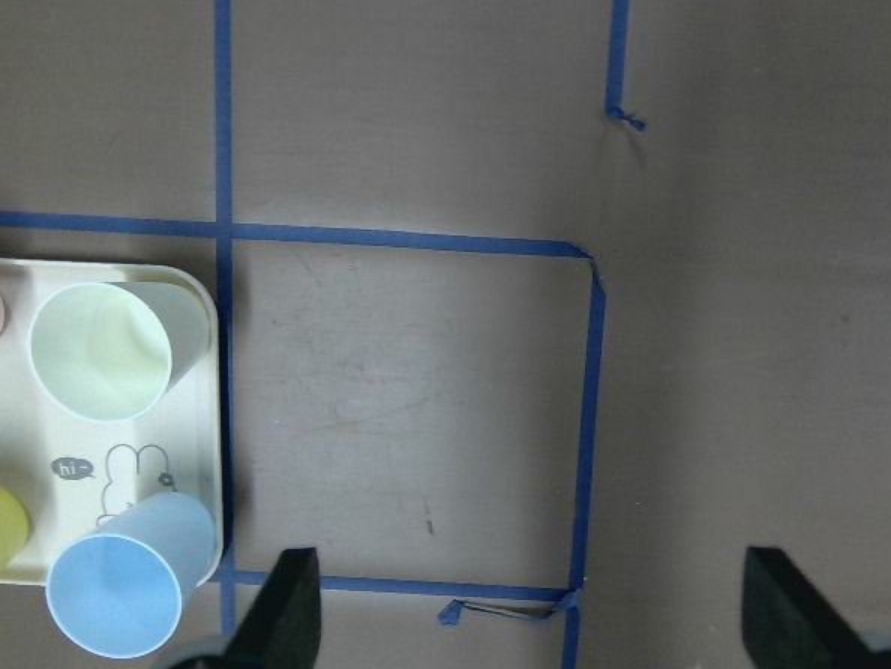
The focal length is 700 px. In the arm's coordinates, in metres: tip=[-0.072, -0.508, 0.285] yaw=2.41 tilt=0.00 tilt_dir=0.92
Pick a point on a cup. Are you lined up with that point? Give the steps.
Cup: pixel (122, 585)
Going straight down, the gripper lands at: (506, 347)
Gap right in the picture ~ -0.248 m
Gap up in the picture ~ -0.142 m
Picture right, in the arm's axes = (cos(yaw), sin(yaw)) = (cos(2.41), sin(2.41)) = (-0.744, 0.668)
Picture up, in the arm's axes = (-sin(yaw), cos(yaw)) = (-0.668, -0.744)
Move = gap right * picture right + gap up * picture up = -0.248 * (-0.744, 0.668) + (-0.142) * (-0.668, -0.744) = (0.279, -0.060) m
New position = tip + move = (-0.072, -0.508) + (0.279, -0.060) = (0.207, -0.568) m
Distance to move = sqrt(0.279**2 + (-0.060)**2) = 0.285 m
Lined up (within 0.02 m)? 0.285 >= 0.02, so no
